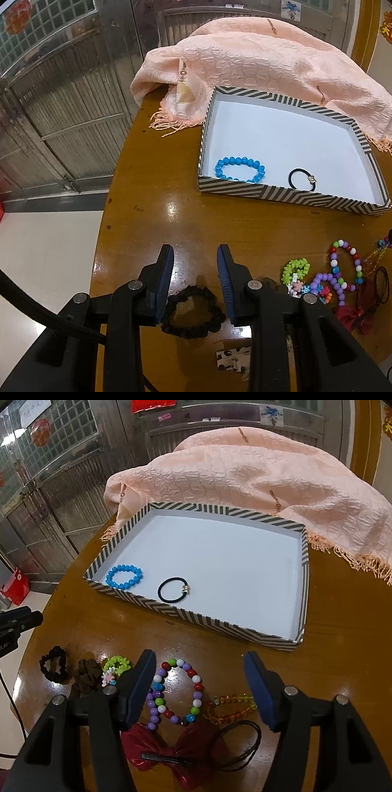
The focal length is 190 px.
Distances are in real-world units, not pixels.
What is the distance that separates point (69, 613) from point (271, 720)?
342 mm

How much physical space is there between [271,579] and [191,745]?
238mm

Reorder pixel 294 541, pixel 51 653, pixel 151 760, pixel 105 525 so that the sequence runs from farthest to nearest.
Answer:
pixel 105 525
pixel 294 541
pixel 51 653
pixel 151 760

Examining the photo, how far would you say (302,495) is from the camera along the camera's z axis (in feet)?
0.945

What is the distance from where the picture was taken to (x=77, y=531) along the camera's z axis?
0.987 m

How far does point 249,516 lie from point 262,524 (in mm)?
30

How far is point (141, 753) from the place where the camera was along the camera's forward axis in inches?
5.13

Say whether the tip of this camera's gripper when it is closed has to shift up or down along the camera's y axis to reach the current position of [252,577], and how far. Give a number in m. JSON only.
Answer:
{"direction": "up", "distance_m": 0.071}

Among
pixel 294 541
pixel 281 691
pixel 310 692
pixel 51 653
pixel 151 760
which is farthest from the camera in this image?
pixel 294 541

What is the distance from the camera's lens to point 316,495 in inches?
10.38

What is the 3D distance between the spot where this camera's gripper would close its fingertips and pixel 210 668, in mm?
84

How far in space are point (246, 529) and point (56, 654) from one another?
15.85 inches

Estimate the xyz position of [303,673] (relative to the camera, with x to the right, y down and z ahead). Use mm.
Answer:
(128, 90, 177)

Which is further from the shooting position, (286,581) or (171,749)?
(286,581)

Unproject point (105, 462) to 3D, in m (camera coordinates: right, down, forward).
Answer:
(-0.400, -0.599, 0.586)

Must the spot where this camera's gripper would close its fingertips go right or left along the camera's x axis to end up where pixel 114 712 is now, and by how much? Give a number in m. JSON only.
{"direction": "left", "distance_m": 0.038}

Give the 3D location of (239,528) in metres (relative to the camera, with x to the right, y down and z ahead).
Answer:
(0.082, -0.129, 0.329)

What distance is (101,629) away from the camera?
0.250 metres

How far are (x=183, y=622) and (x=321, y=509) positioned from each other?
33.1cm

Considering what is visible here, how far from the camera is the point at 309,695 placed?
0.161 metres

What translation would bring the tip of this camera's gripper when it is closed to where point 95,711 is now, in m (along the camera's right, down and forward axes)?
(-0.045, 0.003, -0.071)

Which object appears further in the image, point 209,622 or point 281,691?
point 209,622

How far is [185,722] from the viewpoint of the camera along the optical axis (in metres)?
0.163

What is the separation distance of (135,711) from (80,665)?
187 mm

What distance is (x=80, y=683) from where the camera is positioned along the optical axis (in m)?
0.181

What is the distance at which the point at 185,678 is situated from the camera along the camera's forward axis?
0.644 ft

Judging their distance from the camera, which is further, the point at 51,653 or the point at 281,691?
the point at 51,653
